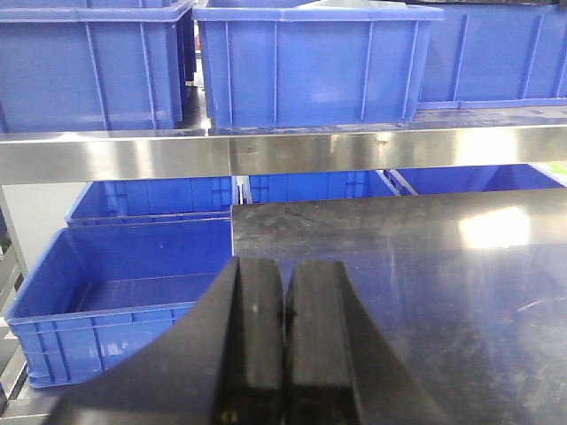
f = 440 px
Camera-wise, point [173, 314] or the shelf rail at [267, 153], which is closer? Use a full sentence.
Between point [173, 314] and the shelf rail at [267, 153], the one more in the foreground is the shelf rail at [267, 153].
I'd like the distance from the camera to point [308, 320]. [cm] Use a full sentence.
Seen from the camera, point [308, 320] lies at a depth of 9.0 cm.
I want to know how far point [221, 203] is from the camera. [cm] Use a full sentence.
From the viewpoint of this photo, point [221, 203] is 147.2 cm away.
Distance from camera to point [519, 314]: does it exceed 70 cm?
no
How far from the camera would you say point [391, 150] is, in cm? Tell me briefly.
Measured from the camera, point [391, 150] is 61.4 cm away.
